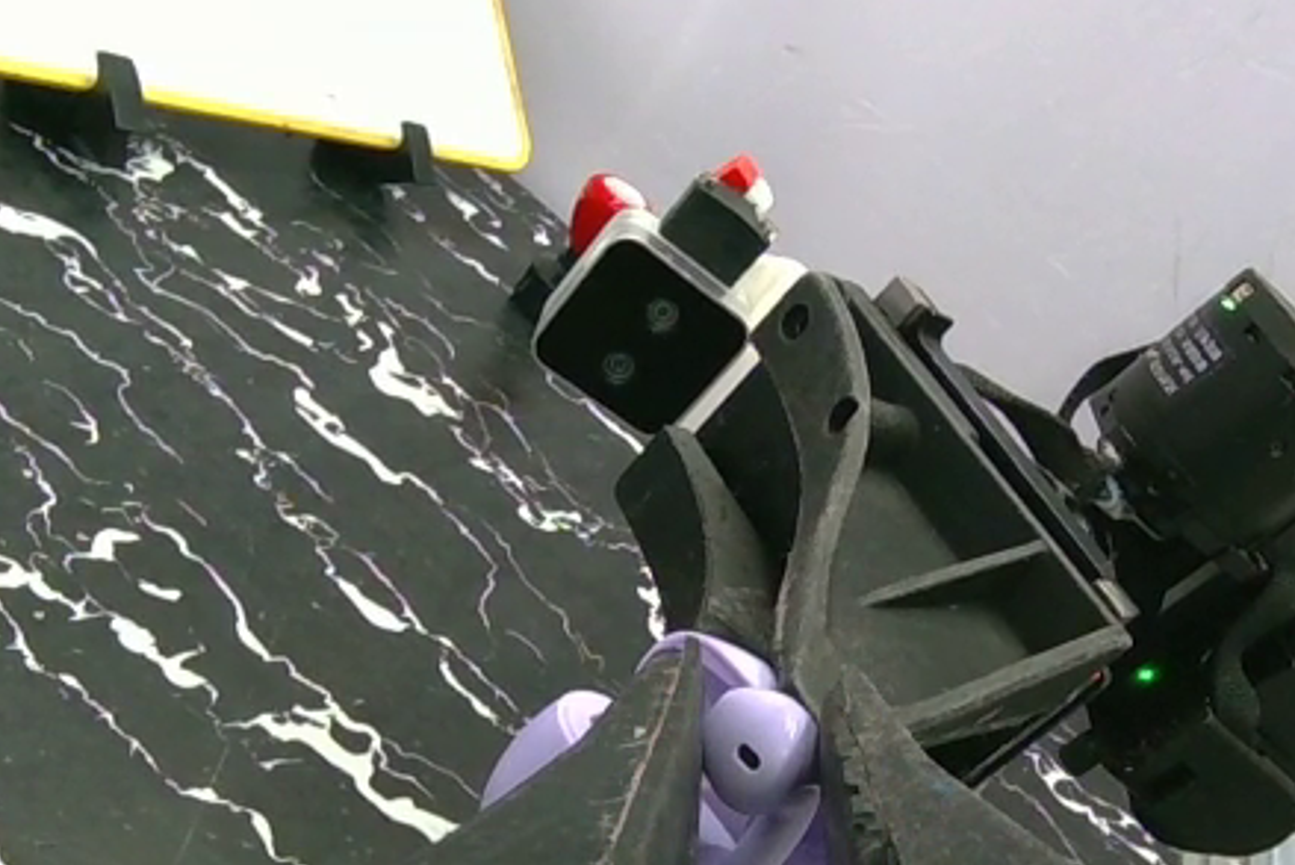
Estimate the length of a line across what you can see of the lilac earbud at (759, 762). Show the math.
Physical span ≈ 1.5 cm
Edges: (759, 689), (759, 813)
Span in the image = 813 - 689 = 124 px
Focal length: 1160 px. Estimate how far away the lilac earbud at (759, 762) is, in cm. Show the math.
Distance = focal length × physical span / span in the image = 1160 × 1.5 / 124 = 14.0 cm
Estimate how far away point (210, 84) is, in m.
0.48
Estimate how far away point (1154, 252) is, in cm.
62.3
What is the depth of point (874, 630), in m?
0.18
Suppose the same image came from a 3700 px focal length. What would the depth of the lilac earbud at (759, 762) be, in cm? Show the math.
Distance = focal length × physical span / span in the image = 3700 × 1.5 / 124 = 44.8 cm
